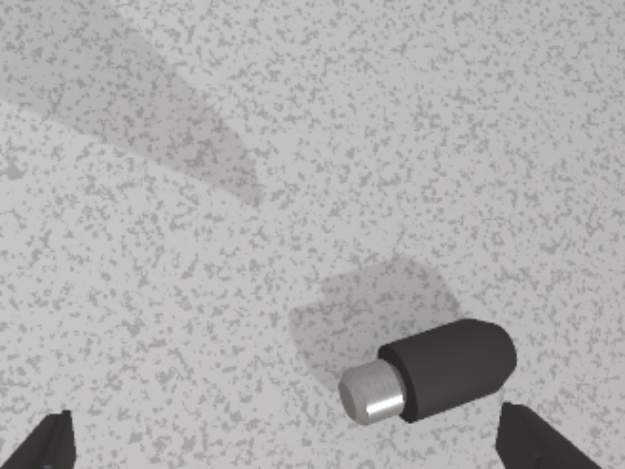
What is the distance between the point at (365, 223) and the plug at pixel (430, 373), measured point to point? Tell me briefly.
Around 4.7 cm, point to point.

So how far away from us is the point at (61, 209) in this picture? Tell me briefly.
Around 17.5 cm.

Would you say the plug at pixel (430, 373) sits under 30 cm away from the camera? True or false?
True

How far apart are the point at (451, 291) and the point at (293, 416) in real space, point to point? Tell me briefly.
Somewhere around 5.8 cm.

Say the depth of the point at (451, 291). Tell me briefly.
Depth: 20.2 cm.

